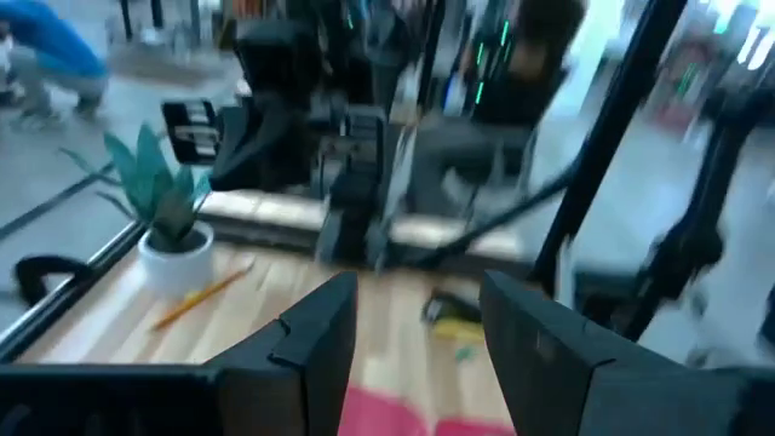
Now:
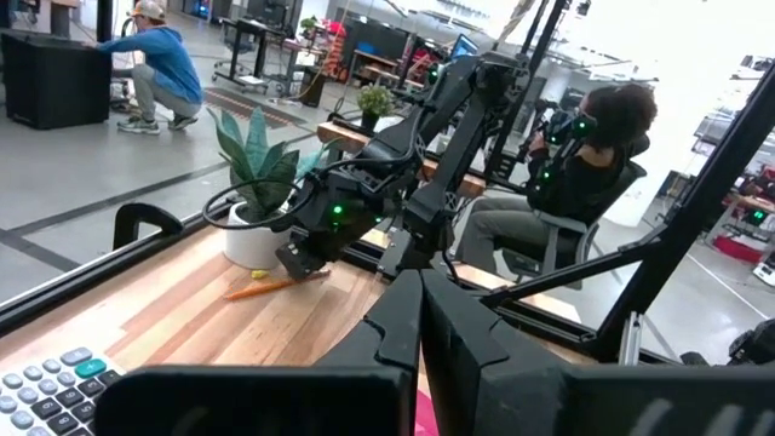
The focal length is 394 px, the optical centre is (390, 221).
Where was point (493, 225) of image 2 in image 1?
[438, 154]
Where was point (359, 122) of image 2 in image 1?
hidden
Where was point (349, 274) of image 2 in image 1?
[288, 264]
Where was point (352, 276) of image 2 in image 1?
[293, 266]
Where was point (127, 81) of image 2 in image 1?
[4, 69]
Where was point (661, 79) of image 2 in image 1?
out of view
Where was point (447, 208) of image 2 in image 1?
[369, 181]
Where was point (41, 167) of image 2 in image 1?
out of view
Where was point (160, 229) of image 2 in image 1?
[71, 275]
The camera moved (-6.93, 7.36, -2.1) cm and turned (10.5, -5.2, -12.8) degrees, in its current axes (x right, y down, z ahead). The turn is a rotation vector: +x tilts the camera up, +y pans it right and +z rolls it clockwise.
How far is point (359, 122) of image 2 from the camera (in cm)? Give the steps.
Same point in image 1: hidden, so can't triangulate
Estimated depth ≈ 204.5 cm
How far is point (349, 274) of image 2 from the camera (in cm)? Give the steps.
Same point in image 1: (288, 264)
Lens distortion: small
Without the rotation = (288, 264) rotated by (-10.5, 5.2, 12.8) degrees = (307, 317)
Parallax in y = 317 − 274 = 43 px
Pixels from centre = 317 − 221 = 96 px
Depth = (focal length × move down − pixels from centre × move ahead) ÷ parallax = (394 × 7.36 − 96 × (-2.1)) ÷ 43 = (2899.84 − (-201.6)) ÷ 43 = 3101.44 ÷ 43 = 72.1 cm
